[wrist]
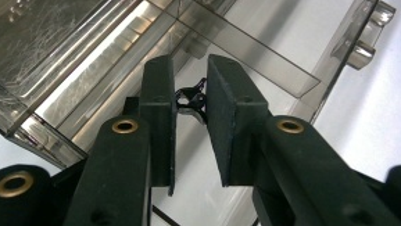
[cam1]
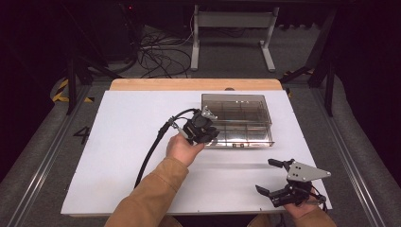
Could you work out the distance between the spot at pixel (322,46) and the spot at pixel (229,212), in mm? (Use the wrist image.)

Approximately 139 mm.

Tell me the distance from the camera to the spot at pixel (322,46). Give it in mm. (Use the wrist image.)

230 mm from the camera.

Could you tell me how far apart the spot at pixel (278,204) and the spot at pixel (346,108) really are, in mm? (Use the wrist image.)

That's roughly 158 mm.

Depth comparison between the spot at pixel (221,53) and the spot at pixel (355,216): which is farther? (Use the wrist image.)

The spot at pixel (221,53), by depth.

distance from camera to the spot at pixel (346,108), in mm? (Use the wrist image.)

It's 214 mm away.

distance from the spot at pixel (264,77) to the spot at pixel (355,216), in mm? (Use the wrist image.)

It comes to 164 mm.

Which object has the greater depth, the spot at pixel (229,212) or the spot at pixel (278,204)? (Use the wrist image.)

The spot at pixel (229,212).

